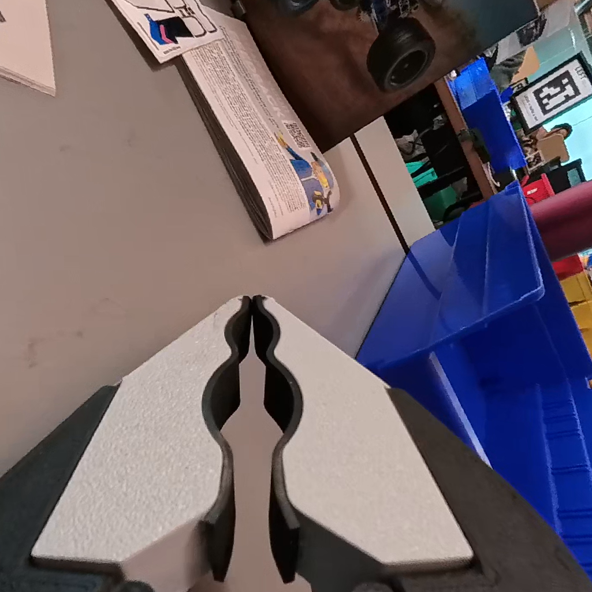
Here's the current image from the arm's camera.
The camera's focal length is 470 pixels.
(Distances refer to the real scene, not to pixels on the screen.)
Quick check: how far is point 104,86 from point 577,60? roughly 267.8 cm
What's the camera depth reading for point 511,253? roughly 27.6 cm
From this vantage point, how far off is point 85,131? roughly 16.2 cm
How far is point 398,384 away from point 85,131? roughly 17.5 cm
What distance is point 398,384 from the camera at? roughly 23.3 cm
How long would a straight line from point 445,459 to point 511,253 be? roughly 22.3 cm
